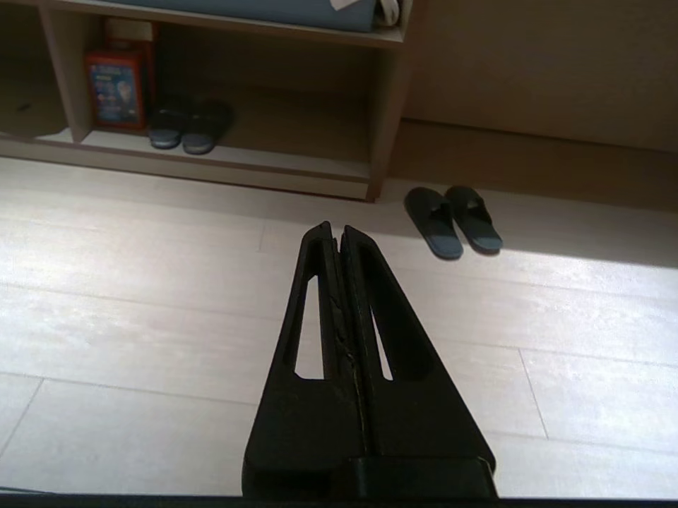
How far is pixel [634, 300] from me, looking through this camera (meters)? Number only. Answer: 1.134
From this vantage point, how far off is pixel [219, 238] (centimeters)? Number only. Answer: 107.1
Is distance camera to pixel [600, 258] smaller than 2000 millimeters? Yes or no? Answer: Yes.
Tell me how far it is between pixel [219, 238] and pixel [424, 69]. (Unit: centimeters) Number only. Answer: 92.2
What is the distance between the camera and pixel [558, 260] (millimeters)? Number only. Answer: 1203
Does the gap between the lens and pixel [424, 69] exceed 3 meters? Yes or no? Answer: No.
